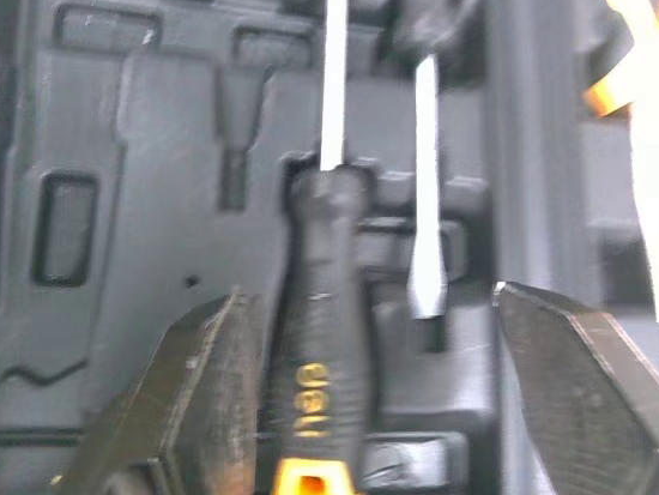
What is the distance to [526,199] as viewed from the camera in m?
0.127

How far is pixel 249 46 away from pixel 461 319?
0.319 feet

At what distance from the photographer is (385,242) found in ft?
0.413

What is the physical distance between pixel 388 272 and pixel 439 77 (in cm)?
5.9

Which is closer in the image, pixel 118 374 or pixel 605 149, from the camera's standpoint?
pixel 118 374

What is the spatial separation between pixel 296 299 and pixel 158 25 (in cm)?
8.7

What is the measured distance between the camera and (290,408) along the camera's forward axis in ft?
0.345

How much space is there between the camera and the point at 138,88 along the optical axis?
123mm

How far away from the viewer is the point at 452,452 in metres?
0.116

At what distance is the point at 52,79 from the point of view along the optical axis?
0.402ft

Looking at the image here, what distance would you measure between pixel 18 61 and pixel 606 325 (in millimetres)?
147

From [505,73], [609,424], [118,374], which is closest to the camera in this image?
[609,424]

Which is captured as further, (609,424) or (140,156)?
(140,156)

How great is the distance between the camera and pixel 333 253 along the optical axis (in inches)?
4.60

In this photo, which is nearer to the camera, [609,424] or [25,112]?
[609,424]

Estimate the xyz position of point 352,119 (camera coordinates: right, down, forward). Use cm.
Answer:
(0.6, -3.5, 12.9)

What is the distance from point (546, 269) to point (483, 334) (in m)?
0.025

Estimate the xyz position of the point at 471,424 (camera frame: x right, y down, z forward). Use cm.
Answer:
(3.6, 4.5, 11.6)

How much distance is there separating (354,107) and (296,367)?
0.235 feet

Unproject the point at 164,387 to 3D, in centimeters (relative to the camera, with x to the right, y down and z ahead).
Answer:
(-2.2, 1.9, 6.3)

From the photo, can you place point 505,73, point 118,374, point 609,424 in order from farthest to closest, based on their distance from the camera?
1. point 505,73
2. point 118,374
3. point 609,424

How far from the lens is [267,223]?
0.120 m

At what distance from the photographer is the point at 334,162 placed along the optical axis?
4.90 inches
